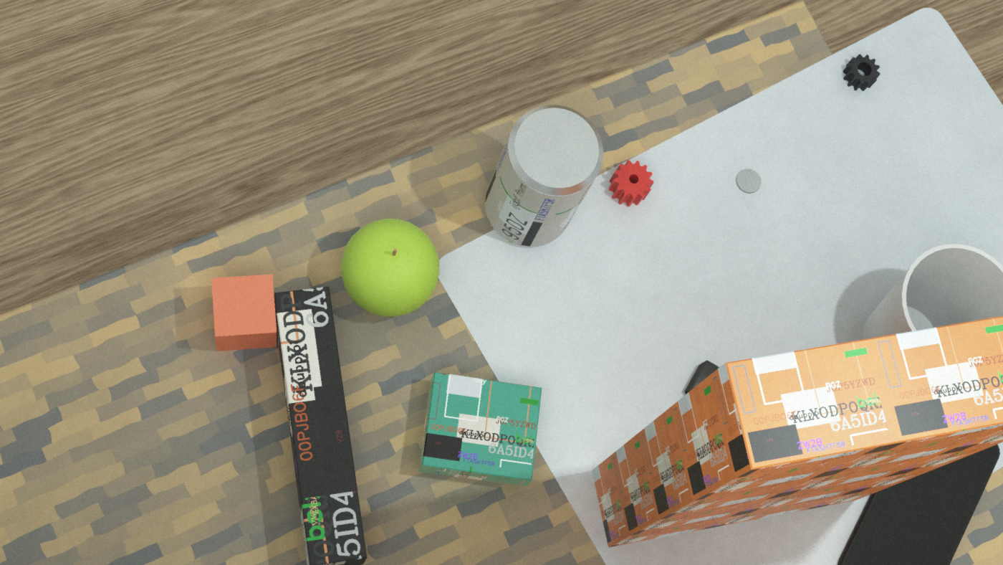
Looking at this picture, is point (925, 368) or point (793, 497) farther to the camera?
point (793, 497)

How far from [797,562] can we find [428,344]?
310mm

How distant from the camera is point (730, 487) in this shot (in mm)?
827

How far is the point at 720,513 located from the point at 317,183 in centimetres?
104.8

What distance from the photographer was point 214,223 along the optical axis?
6.190 feet

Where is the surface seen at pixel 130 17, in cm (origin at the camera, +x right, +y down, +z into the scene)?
(-47.8, -34.1, 194.7)

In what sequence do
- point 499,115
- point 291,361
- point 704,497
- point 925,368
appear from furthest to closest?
point 499,115
point 291,361
point 704,497
point 925,368

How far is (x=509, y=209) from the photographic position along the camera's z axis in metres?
1.072

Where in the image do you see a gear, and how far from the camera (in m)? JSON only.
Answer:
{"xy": [630, 183], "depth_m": 1.136}

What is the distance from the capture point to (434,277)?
106.5 centimetres

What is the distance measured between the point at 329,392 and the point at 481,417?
108mm

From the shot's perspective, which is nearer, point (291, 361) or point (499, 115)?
point (291, 361)

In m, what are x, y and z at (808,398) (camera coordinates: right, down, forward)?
(0.157, 0.059, 0.772)

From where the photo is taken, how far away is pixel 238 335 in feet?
3.404

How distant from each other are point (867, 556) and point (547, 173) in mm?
366

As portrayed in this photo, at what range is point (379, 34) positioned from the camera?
199.2cm

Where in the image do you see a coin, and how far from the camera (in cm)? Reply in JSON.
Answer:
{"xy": [748, 181], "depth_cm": 117.0}

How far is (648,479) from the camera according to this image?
0.945 metres

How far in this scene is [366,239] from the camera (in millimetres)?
1053
